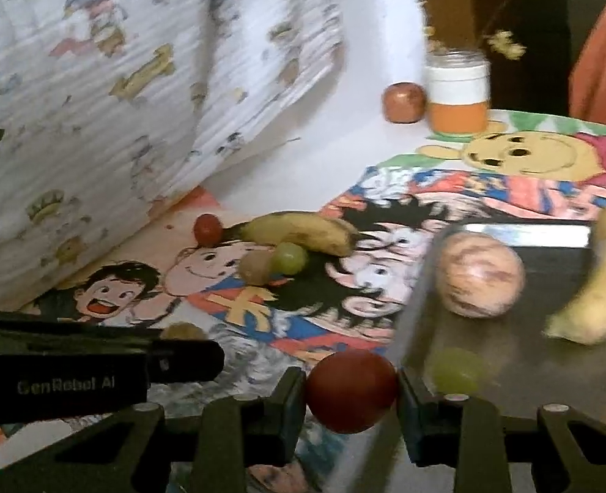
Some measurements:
closer: the spot at (x=584, y=334) or the spot at (x=575, y=98): the spot at (x=584, y=334)
the spot at (x=583, y=480) / the spot at (x=575, y=98) distance: 84.2 cm
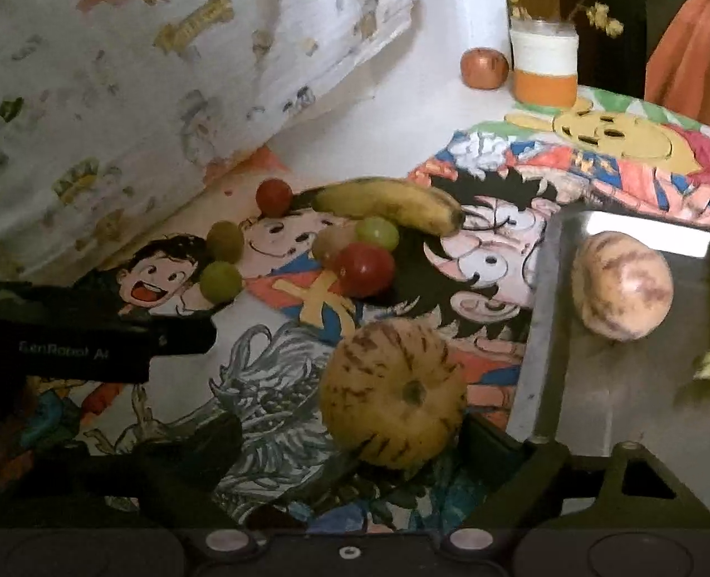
closer: the spot at (x=442, y=440) or the spot at (x=50, y=276): the spot at (x=442, y=440)
the spot at (x=185, y=53) / the spot at (x=442, y=440) distance: 30.1 cm
